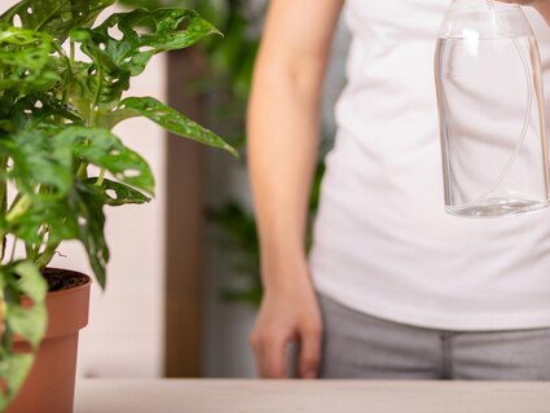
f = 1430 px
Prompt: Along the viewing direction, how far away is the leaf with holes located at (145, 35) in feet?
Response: 3.3 ft

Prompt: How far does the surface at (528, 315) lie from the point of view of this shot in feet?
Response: 4.2 ft

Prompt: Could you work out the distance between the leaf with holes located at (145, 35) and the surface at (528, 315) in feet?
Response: 1.6 ft

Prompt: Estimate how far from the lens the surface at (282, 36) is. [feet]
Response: 4.7 ft

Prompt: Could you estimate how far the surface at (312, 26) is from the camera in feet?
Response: 4.6 ft

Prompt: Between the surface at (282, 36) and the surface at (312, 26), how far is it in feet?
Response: 0.1 ft

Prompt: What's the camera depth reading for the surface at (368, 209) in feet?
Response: 4.5 ft

